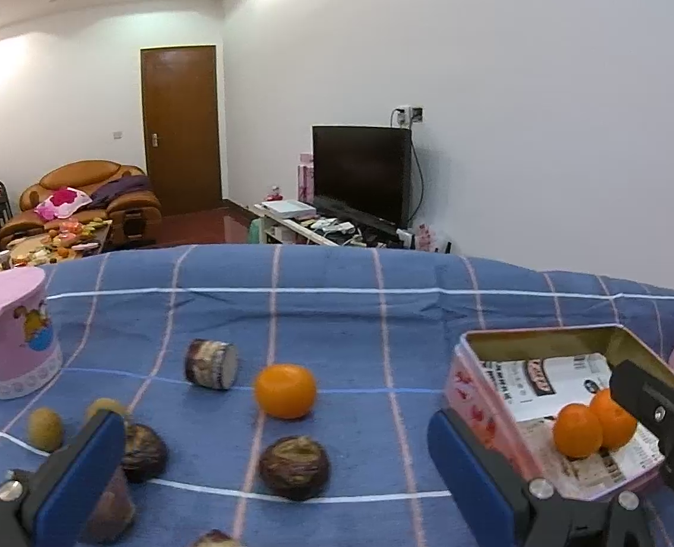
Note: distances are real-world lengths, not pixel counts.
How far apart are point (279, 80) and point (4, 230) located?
269.5 cm

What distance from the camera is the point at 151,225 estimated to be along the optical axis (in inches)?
114.76

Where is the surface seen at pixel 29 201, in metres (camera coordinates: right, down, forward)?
(-2.970, -0.822, 2.598)

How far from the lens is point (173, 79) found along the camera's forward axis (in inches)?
138.00

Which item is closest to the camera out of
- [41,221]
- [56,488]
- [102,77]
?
[56,488]

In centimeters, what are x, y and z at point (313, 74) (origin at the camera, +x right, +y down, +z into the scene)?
(-10.9, -137.4, 223.9)

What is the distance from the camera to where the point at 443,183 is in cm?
152.6

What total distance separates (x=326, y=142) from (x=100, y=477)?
2.051 meters

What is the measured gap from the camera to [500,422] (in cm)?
17.4

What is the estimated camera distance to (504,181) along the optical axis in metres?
1.260

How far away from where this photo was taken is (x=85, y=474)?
0.062 metres

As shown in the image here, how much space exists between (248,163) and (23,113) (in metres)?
2.713

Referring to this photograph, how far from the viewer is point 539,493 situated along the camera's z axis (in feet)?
0.208

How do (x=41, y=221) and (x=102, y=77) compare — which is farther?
(x=102, y=77)

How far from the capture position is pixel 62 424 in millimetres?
170

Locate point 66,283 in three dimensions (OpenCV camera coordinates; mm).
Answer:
(-285, 4, 311)

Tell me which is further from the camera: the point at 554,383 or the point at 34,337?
the point at 554,383

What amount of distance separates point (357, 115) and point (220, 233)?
1963mm

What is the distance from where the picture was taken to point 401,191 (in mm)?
1561

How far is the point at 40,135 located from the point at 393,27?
372.4 centimetres

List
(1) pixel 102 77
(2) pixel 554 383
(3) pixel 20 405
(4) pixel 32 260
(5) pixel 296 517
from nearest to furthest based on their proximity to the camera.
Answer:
(5) pixel 296 517 < (3) pixel 20 405 < (2) pixel 554 383 < (4) pixel 32 260 < (1) pixel 102 77

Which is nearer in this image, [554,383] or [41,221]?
[554,383]

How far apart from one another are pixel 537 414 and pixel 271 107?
314.8 centimetres
